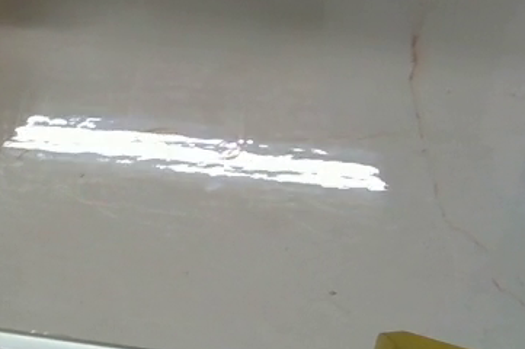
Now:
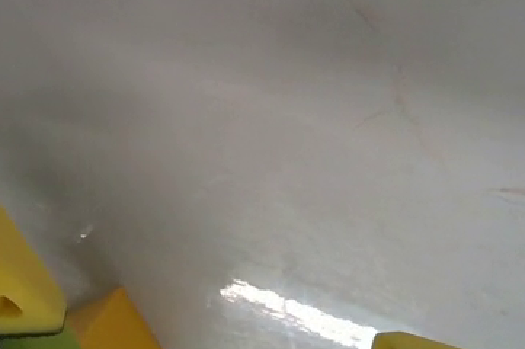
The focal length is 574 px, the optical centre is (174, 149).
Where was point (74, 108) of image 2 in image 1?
out of view
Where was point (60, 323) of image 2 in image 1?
moved
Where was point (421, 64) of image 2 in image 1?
out of view
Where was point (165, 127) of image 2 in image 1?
out of view
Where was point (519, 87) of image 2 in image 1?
out of view
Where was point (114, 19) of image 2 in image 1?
out of view
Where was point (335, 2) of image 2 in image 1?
out of view
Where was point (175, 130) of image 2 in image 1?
out of view
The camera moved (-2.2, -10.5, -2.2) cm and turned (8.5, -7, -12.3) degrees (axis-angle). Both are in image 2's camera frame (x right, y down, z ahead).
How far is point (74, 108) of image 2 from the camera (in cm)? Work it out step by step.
Match in image 1: out of view, so can't triangulate
Depth by eye: about 18.8 cm
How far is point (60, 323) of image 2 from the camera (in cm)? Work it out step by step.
Match in image 1: it moved, so can't triangulate
Depth by eye: about 12.5 cm
